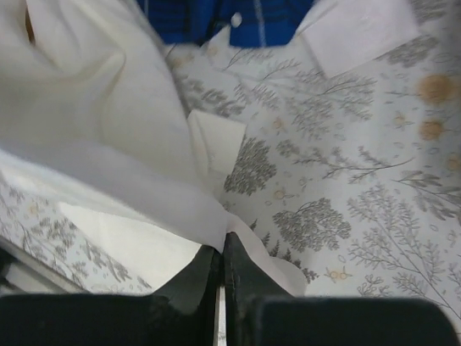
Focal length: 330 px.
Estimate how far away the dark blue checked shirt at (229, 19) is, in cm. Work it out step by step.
Real size ≈ 15.7 cm
Endpoints: (148, 19), (302, 19)
Size in pixels = 302 − 148 = 154 px
Depth = focal length × real size / size in pixels = 330 × 15.7 / 154 = 33.6 cm
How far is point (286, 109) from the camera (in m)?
0.34
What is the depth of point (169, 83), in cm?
34.1
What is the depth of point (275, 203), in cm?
34.2
